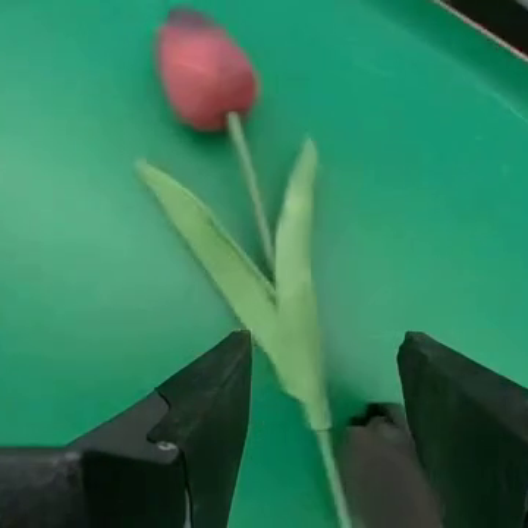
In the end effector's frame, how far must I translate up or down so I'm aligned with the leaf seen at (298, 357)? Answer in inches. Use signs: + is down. +1.1
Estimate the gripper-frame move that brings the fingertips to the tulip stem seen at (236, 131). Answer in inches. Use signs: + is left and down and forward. (+0.9, -1.7, +3.4)
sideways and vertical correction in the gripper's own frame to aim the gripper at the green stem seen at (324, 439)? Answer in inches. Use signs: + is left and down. (-0.4, +2.3)
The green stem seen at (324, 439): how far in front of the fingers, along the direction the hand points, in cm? 4.2
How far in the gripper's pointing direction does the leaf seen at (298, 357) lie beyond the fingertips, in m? 0.046
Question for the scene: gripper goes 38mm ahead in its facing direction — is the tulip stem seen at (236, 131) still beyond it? Yes
